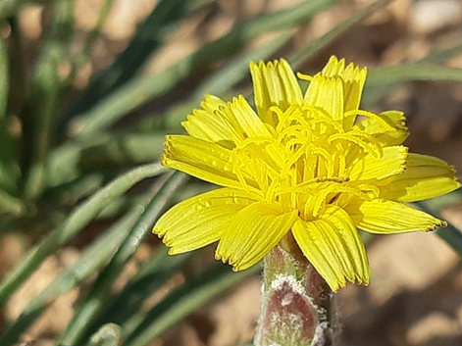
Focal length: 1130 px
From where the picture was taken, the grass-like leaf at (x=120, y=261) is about fourteen centimetres away.
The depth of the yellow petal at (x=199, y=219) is thirteen centimetres.
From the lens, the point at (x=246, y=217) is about thirteen centimetres away.
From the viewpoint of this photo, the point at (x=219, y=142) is fourteen centimetres away.
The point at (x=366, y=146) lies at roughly thirteen centimetres from the camera.
